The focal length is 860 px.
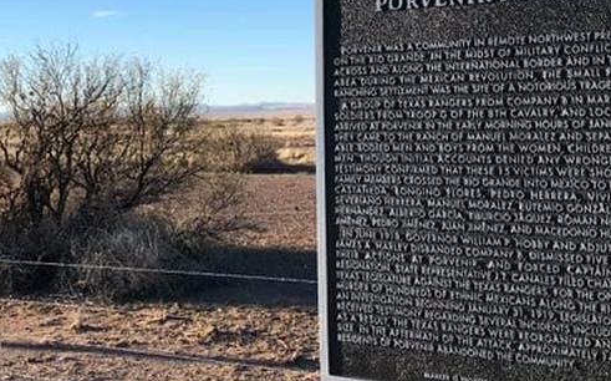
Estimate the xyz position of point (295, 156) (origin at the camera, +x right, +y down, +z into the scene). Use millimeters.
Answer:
(-381, -1273, 32165)

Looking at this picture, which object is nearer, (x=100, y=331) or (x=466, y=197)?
(x=466, y=197)

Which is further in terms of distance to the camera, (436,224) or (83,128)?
(83,128)

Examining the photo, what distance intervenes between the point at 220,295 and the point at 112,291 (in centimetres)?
125

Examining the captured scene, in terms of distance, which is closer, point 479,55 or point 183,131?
point 479,55

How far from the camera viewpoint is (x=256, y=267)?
11666 millimetres

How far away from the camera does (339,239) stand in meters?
3.60

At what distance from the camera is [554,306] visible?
3171mm

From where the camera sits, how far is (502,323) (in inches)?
129

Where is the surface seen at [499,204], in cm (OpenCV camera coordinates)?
(71, 5, 323)

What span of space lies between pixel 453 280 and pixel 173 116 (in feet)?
30.2

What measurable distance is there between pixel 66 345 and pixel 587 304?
5851 millimetres

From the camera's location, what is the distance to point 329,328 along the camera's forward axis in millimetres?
3646

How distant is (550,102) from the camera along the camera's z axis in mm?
3116

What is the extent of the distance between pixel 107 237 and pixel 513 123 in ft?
26.3

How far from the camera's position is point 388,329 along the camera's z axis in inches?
139

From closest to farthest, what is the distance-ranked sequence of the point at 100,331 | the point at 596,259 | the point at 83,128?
the point at 596,259 < the point at 100,331 < the point at 83,128

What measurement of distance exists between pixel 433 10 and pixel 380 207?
31.3 inches

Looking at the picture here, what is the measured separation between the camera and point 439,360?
11.2ft

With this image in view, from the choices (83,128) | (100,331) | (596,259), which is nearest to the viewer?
(596,259)

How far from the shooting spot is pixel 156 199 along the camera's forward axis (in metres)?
12.0

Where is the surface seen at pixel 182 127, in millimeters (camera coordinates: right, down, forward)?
(-1739, -885, 12098)

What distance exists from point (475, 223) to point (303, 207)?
47.2 feet
